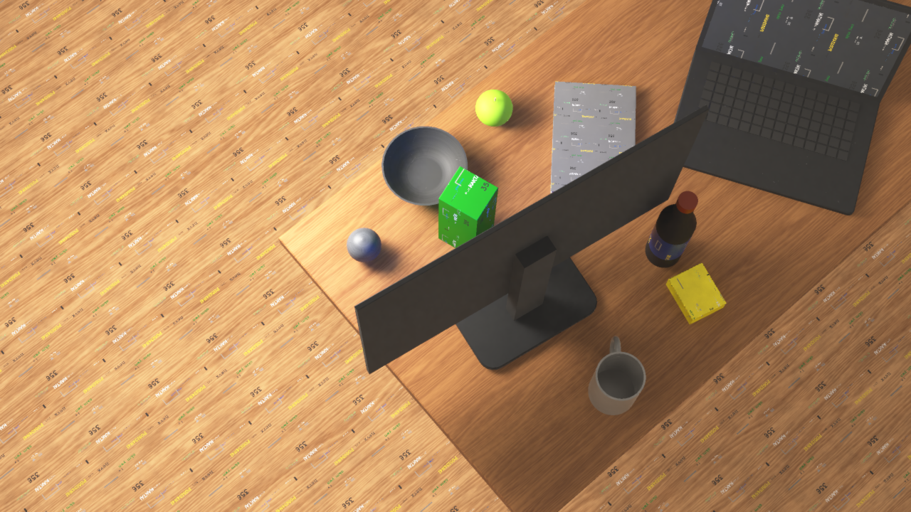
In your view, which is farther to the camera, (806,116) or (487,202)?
(806,116)

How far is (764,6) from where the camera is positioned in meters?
2.23

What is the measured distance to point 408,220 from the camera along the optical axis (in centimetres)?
223.8

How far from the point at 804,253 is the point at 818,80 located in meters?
0.31

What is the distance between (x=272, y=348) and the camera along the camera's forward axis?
3.01 metres

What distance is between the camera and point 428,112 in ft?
10.51

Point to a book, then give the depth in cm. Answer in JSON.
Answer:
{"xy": [589, 127], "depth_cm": 228.1}

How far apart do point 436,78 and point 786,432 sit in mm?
1155

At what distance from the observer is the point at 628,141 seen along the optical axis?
7.460 ft

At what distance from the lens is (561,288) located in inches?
86.33

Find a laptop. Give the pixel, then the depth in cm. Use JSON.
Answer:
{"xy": [793, 93], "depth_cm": 230.9}

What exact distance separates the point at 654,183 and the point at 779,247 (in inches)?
13.04

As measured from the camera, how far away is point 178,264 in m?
3.07

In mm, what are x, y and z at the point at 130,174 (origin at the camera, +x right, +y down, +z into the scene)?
(-758, -190, 3140)

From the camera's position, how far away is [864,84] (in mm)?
2289

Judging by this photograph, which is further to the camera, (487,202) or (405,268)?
(405,268)

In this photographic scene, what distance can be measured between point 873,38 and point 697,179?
1.201 feet

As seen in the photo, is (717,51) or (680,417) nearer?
(717,51)

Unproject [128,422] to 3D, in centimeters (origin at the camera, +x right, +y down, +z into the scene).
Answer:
(-71.7, 36.5, 295.1)
